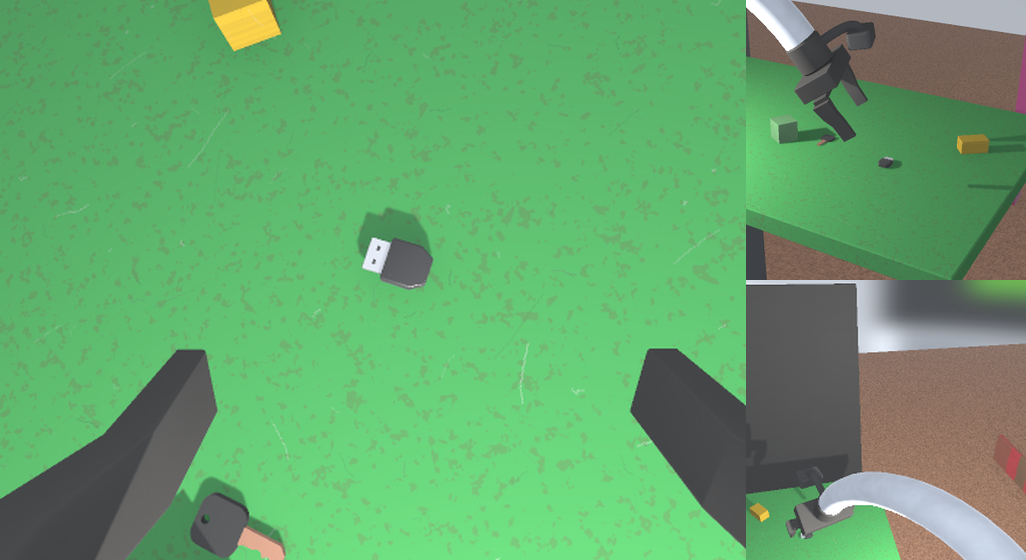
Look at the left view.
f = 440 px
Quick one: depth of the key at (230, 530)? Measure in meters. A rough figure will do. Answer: Approx. 0.18 m
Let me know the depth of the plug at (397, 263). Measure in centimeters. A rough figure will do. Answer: Approx. 19 cm
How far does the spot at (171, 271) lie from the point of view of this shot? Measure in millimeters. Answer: Approx. 207 mm
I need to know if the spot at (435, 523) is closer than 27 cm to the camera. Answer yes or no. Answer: Yes
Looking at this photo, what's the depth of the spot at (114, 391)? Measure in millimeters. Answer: Approx. 201 mm
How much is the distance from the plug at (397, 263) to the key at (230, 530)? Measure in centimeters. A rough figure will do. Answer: Approx. 13 cm
